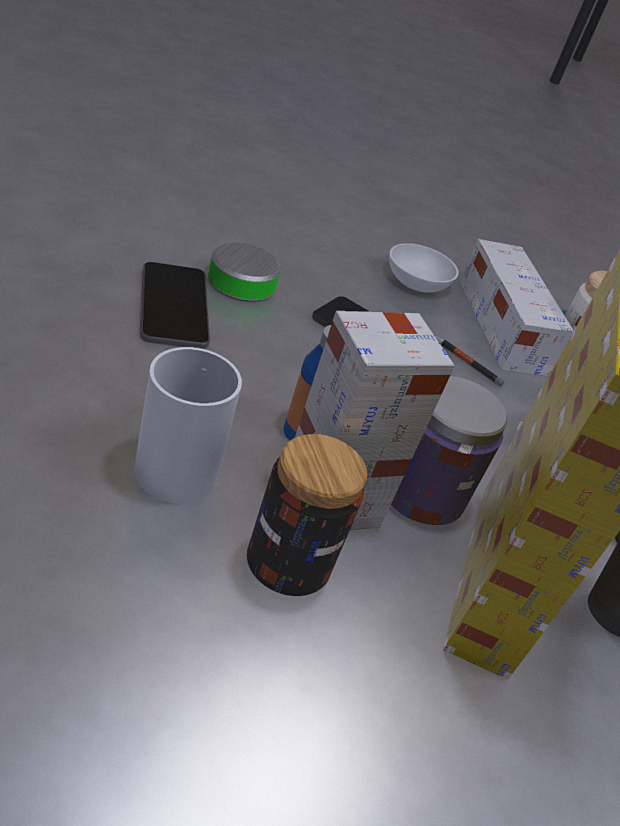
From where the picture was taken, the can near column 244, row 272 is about 0.940 metres away.
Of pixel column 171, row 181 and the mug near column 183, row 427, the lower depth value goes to the mug near column 183, row 427.
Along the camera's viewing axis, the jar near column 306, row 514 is 0.578 metres out.
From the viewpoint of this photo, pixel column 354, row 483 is 0.585 metres away.
